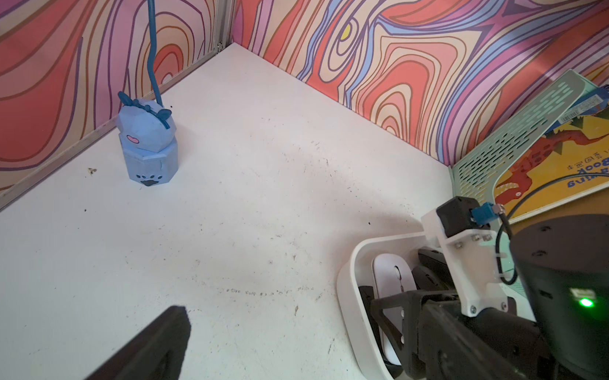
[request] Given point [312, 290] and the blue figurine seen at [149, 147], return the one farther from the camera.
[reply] Probably point [312, 290].
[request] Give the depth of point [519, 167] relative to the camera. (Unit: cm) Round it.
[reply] It's about 49 cm away.
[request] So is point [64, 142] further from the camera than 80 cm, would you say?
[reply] No
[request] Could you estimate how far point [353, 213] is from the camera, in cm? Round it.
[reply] About 43 cm.
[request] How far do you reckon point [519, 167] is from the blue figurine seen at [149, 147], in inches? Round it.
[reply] roughly 25 in
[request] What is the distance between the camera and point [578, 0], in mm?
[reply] Its depth is about 422 mm.
